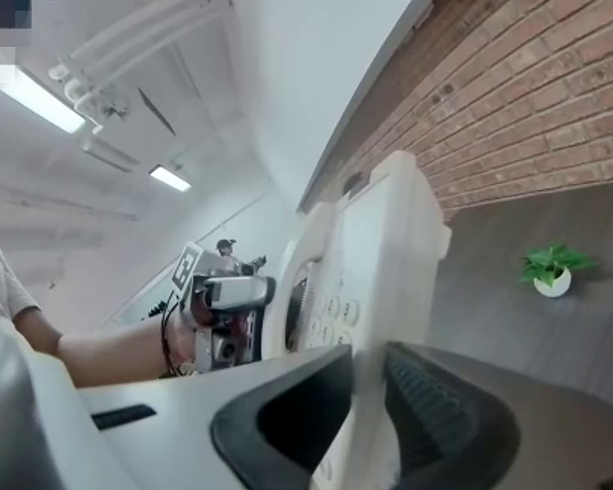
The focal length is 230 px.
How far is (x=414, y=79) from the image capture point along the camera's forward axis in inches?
25.46

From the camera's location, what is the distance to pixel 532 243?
35.4cm

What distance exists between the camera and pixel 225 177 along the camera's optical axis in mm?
4838

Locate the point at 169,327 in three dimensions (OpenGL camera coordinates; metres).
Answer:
(-0.185, -0.108, -0.292)

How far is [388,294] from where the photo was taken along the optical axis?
0.350 feet

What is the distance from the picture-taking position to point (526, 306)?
0.877 feet

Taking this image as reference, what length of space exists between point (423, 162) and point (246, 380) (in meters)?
1.067

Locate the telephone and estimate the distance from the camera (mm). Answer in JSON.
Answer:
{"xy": [372, 294], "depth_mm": 109}

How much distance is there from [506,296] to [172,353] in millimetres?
559

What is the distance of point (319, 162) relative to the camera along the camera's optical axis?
176.0 cm

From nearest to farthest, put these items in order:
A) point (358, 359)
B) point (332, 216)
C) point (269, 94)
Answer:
point (358, 359) → point (332, 216) → point (269, 94)

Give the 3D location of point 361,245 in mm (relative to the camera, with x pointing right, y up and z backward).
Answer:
(31, 0, -126)

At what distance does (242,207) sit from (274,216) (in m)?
0.688

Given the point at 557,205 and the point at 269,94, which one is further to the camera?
the point at 269,94

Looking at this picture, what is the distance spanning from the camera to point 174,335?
0.286 meters

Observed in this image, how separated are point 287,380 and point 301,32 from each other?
125.6cm

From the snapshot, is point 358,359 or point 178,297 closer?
point 358,359

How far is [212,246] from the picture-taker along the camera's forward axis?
4.896 metres
